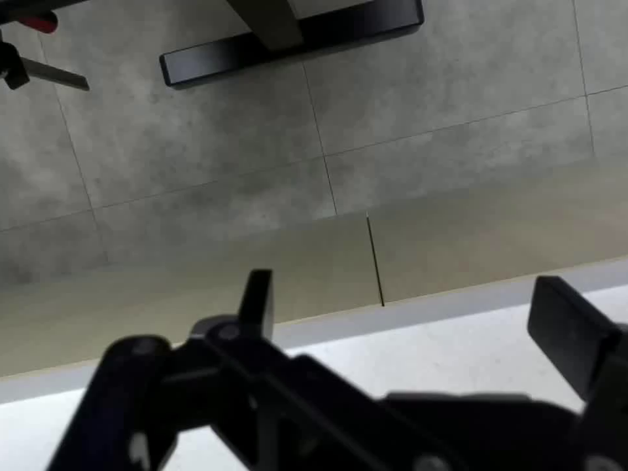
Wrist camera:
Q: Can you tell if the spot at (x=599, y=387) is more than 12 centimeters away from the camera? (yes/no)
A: No.
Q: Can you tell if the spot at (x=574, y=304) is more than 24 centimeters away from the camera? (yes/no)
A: No.
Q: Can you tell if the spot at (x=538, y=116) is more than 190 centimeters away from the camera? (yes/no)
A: No.
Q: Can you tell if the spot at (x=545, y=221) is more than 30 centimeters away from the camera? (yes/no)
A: Yes.
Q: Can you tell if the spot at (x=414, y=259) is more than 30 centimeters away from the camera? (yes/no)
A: Yes.
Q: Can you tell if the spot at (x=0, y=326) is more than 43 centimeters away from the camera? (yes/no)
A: Yes.
